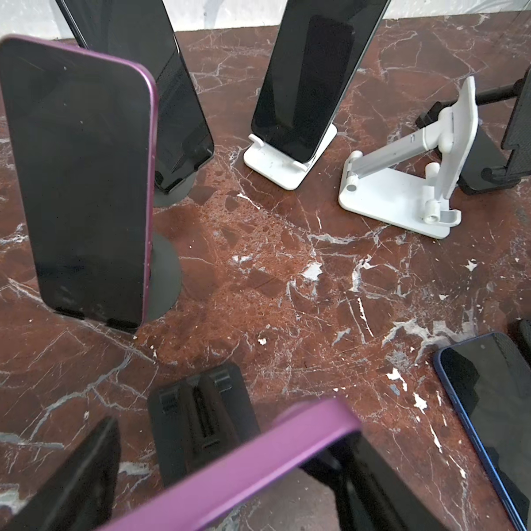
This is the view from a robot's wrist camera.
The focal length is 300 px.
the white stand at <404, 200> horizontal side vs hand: Right.
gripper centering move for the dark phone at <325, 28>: 8 centimeters to the right, then 14 centimeters up.
